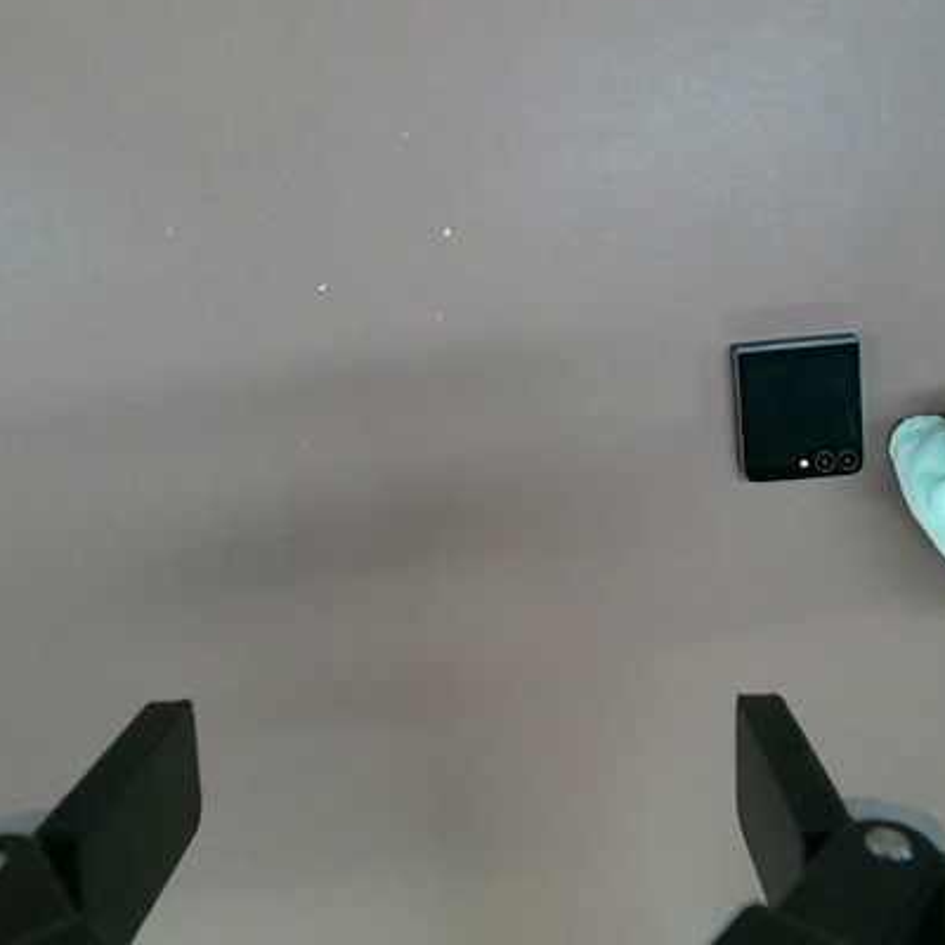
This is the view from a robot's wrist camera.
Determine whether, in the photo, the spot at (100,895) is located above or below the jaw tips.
below
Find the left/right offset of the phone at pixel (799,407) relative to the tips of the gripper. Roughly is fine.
right by 17 cm
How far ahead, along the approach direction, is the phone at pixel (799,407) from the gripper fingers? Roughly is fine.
38 cm
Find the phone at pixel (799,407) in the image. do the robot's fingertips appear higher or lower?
lower
